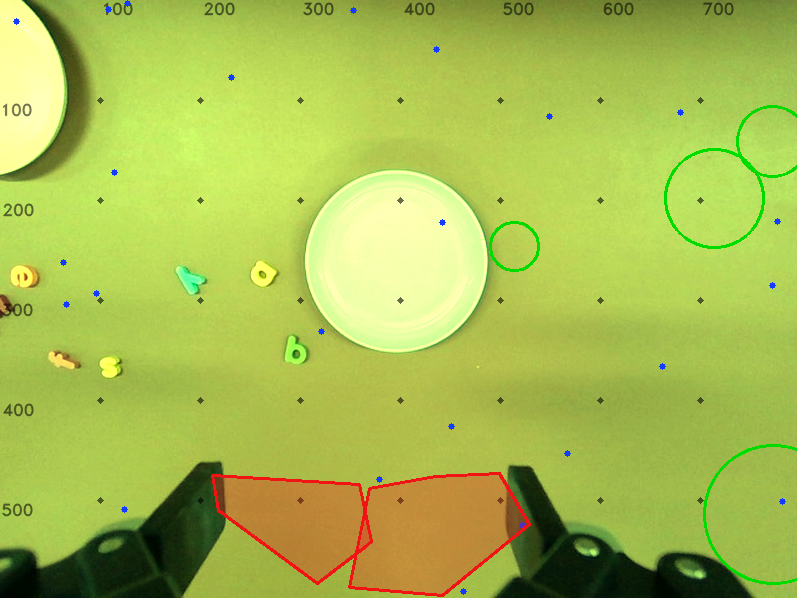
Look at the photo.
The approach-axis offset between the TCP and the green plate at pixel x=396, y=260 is 15.4 inches.
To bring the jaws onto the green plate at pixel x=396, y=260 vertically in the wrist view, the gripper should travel 2.4 inches up.
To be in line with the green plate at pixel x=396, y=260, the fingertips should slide 0.3 inches to the right.
